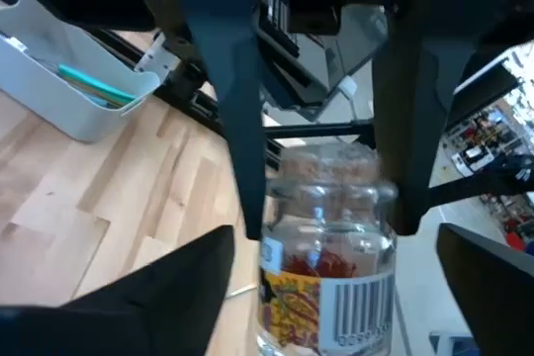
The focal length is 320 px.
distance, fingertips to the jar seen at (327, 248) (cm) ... 3.4
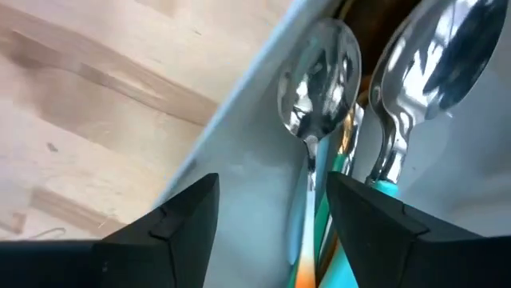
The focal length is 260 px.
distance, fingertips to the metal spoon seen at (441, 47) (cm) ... 8.9
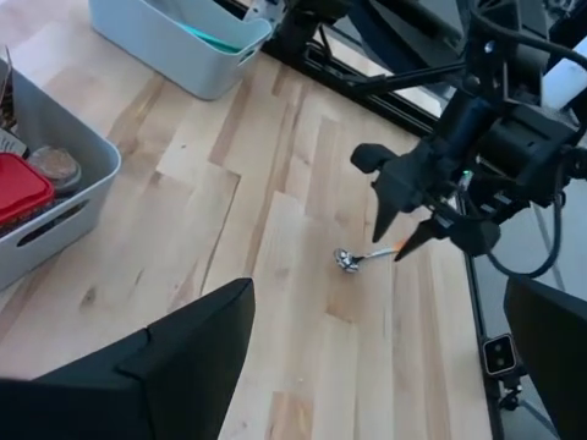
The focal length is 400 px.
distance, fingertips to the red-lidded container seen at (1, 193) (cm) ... 27.5
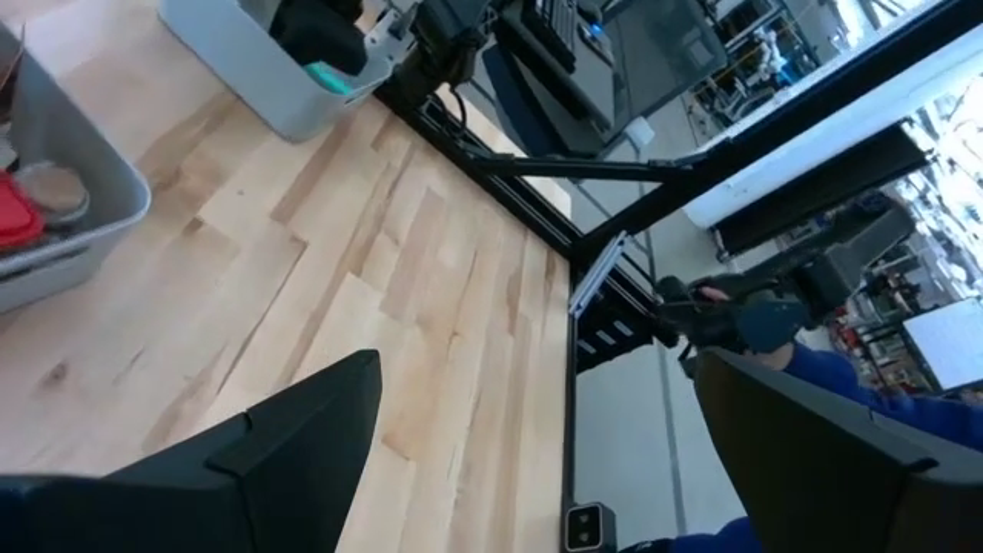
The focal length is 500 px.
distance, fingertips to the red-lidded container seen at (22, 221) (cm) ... 28.2
